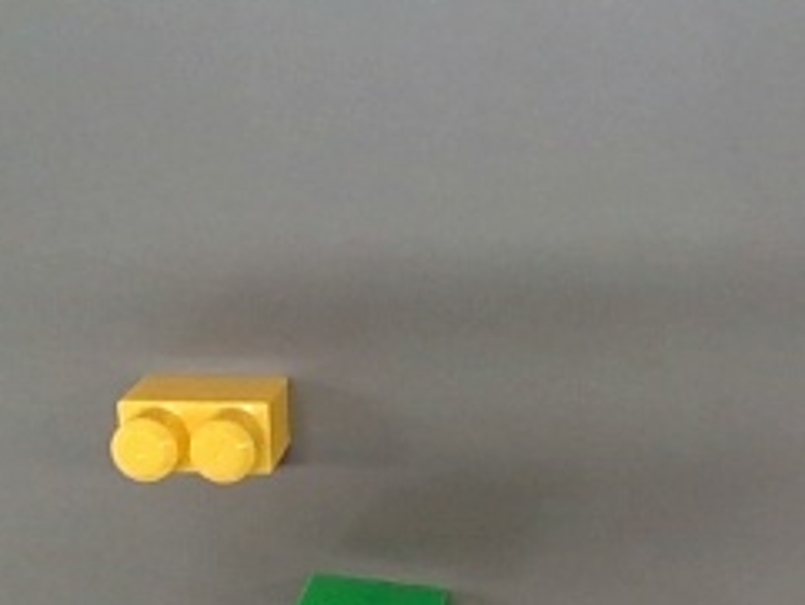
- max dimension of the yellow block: 69 millimetres
